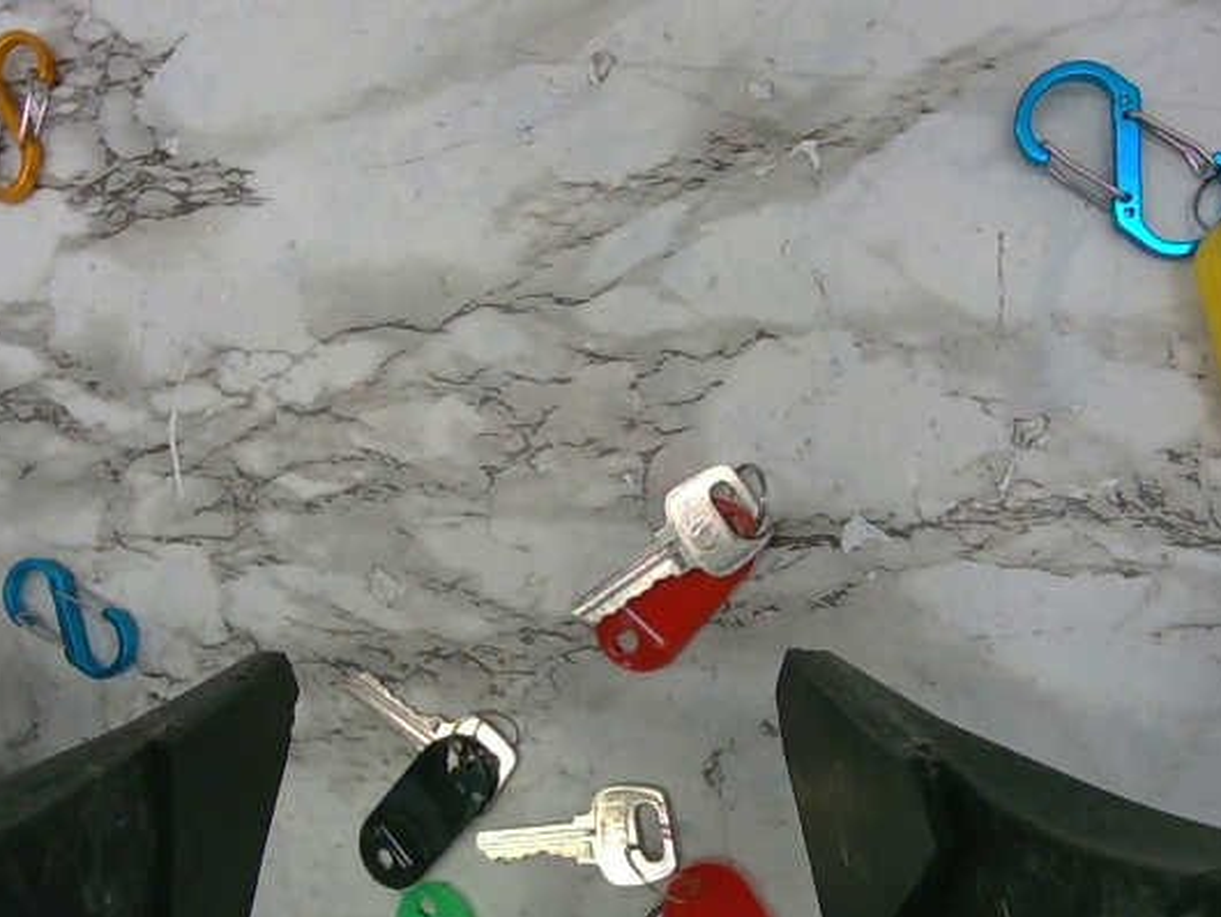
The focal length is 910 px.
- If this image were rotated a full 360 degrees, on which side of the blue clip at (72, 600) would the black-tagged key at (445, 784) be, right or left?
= right
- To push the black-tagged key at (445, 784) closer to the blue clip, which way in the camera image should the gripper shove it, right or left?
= left
